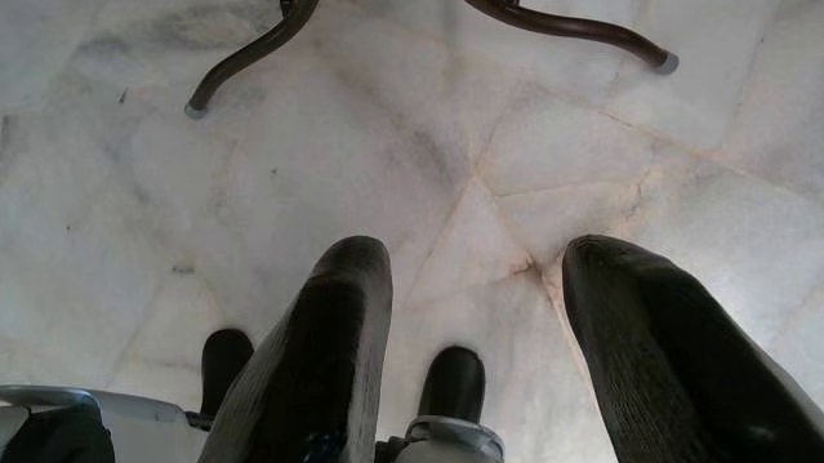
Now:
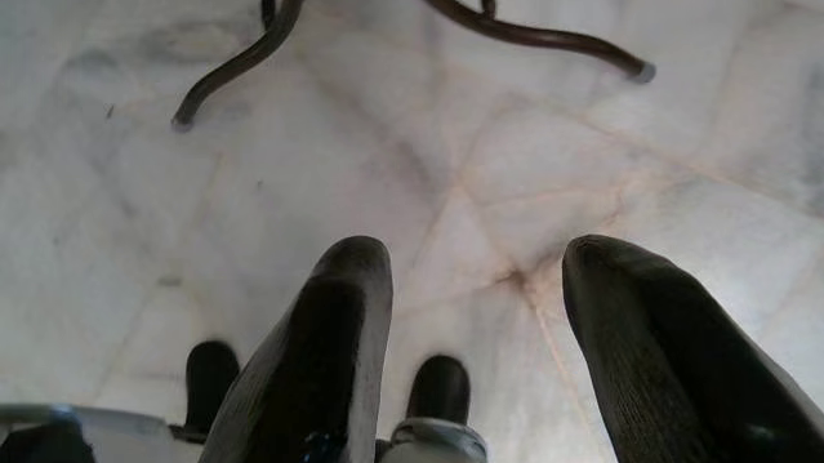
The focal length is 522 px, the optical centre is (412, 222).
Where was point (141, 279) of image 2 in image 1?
[154, 266]
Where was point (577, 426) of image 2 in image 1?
[593, 419]
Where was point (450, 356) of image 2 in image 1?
[466, 347]
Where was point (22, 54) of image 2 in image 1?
[33, 38]
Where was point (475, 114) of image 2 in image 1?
[493, 103]
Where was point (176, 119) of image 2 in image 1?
[189, 105]
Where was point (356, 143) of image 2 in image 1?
[372, 132]
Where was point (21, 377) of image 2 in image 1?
[34, 362]
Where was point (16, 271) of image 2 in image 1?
[28, 257]
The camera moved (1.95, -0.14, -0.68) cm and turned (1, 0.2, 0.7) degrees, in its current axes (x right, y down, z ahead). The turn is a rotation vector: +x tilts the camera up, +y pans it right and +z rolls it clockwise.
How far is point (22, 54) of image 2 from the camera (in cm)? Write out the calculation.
In image 1: (33, 38)
Lens distortion: small
Corrected for the turn = (33, 38) rotated by (-1, -0.2, -0.7) degrees = (30, 52)
Parallax in x = 30 − 22 = 8 px, too small to triangulate
Depth ≈ 84.9 cm
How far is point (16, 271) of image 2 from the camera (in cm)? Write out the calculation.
In image 1: (28, 257)
Lens distortion: small
Corrected for the turn = (28, 257) rotated by (-1, -0.2, -0.7) degrees = (25, 271)
Parallax in x = 25 − 16 = 9 px, too small to triangulate
Depth ≈ 73.9 cm
